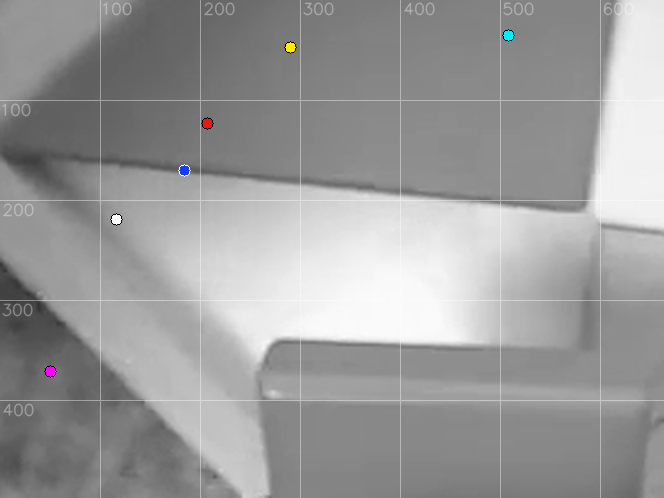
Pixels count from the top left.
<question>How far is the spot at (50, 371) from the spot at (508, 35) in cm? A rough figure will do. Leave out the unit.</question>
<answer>7</answer>
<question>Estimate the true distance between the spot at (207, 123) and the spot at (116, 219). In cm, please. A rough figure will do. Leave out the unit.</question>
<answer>2</answer>
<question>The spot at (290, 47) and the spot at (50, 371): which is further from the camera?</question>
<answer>spot at (50, 371)</answer>
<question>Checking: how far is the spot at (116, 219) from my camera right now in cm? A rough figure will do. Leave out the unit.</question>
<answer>14</answer>
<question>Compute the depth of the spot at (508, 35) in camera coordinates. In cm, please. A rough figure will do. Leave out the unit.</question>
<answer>12</answer>
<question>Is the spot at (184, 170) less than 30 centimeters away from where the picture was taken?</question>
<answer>yes</answer>
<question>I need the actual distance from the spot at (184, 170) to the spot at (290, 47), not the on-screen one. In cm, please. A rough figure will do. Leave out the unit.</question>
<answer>2</answer>
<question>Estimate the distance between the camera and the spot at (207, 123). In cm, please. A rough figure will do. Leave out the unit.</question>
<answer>13</answer>
